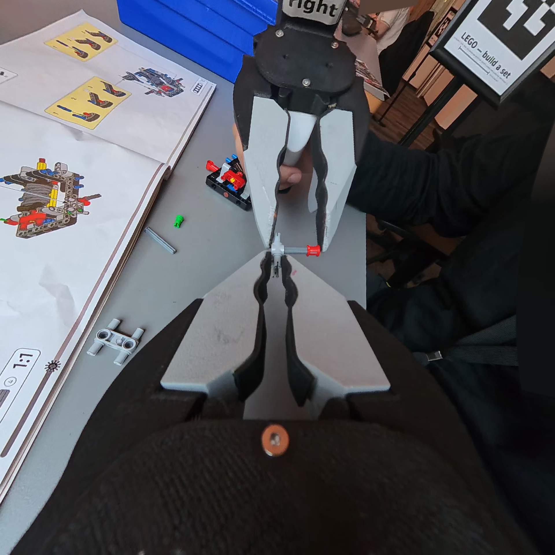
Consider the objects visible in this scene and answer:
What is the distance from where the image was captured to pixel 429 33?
2809 mm

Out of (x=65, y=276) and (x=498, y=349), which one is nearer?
(x=65, y=276)

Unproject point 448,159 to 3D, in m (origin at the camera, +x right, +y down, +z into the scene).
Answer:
(0.248, -0.170, 0.338)

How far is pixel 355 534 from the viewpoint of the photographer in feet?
0.126

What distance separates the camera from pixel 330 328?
82 mm

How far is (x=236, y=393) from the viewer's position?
0.230 ft

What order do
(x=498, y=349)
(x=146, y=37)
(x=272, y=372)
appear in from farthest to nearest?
(x=146, y=37) → (x=498, y=349) → (x=272, y=372)

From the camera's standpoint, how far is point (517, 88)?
595mm

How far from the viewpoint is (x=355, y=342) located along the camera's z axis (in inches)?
3.02

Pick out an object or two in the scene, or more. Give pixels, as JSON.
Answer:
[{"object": "grey connector", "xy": [277, 249]}]

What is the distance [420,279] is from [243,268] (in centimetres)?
116.3

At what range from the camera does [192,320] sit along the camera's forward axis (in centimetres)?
8.5

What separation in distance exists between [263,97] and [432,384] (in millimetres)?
186

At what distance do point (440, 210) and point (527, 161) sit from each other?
10.0 cm

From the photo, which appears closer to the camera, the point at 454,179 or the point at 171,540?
the point at 171,540

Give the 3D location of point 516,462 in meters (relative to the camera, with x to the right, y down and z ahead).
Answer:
(0.182, 0.140, 0.177)

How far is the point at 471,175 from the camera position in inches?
12.54

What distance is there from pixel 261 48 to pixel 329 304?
18.2 centimetres
